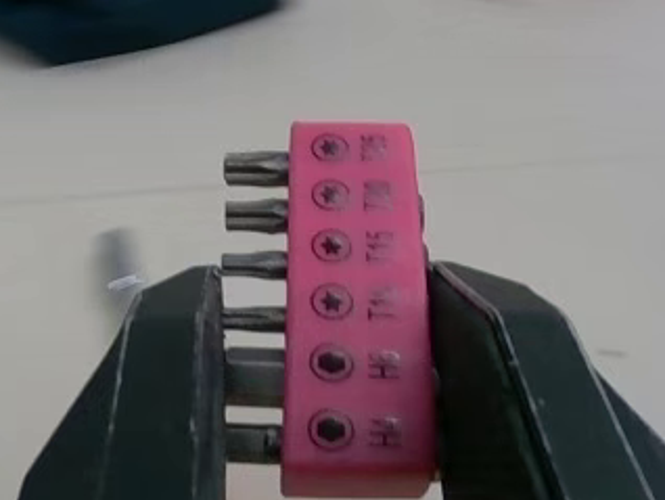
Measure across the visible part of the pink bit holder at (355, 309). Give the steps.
Real size: about 1.5 cm
Edges: (287, 309), (427, 309)
Size in the image = 427 - 287 = 140 px
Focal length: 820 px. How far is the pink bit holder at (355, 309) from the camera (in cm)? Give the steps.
Distance = focal length * real size / size in the image = 820 * 1.5 / 140 = 8.8 cm
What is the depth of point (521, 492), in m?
0.063
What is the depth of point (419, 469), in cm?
8.3
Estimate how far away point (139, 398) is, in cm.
6.7
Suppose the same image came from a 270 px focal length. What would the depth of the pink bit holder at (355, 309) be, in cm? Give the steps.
Distance = focal length * real size / size in the image = 270 * 1.5 / 140 = 2.9 cm
